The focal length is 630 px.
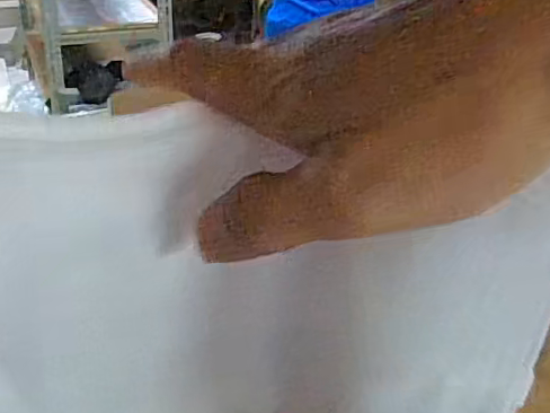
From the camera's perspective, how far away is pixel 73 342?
22.2 centimetres

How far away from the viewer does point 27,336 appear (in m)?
0.213

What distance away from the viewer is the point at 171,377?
10.56 inches

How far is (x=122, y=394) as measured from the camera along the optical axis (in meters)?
0.256

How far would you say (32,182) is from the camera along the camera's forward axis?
0.195 m

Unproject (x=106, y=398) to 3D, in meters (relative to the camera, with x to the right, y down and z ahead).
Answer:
(-0.070, 0.079, 0.251)

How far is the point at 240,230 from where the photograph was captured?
0.187m

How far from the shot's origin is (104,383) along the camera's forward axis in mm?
244

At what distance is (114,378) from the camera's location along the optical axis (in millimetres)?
247

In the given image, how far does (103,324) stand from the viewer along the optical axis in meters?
0.226
